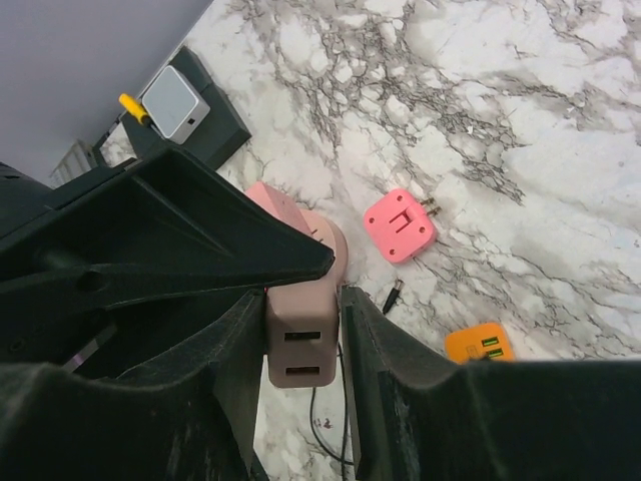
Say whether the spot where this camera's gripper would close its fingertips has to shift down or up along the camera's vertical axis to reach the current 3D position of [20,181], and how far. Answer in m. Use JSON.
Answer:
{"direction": "up", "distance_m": 0.046}

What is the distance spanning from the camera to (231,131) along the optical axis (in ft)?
1.664

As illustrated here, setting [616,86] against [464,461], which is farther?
[616,86]

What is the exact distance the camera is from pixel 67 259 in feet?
0.404

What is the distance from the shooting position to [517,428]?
0.031 metres

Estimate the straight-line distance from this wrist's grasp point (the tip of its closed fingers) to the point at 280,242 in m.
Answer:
0.023

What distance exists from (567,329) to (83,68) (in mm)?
754

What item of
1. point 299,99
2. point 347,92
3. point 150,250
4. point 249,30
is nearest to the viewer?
point 150,250

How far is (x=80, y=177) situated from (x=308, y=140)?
349 millimetres

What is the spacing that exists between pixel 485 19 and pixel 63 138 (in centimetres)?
69.6

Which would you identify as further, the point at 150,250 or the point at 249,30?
the point at 249,30

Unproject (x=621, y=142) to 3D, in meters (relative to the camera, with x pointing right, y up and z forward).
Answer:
(0.254, 0.086, 0.330)

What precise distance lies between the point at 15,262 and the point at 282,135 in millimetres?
408

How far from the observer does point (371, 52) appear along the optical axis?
462mm

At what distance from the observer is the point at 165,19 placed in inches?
25.39

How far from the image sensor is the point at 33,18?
550mm

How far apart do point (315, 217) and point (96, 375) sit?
0.935 feet

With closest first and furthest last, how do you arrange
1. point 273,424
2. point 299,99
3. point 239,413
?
point 239,413
point 273,424
point 299,99

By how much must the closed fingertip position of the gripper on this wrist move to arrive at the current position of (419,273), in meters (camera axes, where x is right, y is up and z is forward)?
(0.100, -0.010, 0.238)

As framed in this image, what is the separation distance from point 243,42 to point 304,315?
54.8 centimetres

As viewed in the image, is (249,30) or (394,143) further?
(249,30)

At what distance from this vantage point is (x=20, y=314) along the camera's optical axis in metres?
0.112

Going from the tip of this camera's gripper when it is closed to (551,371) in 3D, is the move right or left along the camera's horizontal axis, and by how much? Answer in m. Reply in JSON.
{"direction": "right", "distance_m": 0.026}

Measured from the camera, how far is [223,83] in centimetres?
56.5

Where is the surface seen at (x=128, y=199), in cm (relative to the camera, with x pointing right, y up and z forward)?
(-7.4, 1.6, 14.7)

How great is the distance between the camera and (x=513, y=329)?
0.341 metres

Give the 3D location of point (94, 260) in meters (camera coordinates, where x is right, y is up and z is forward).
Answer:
(-0.079, -0.006, 0.134)
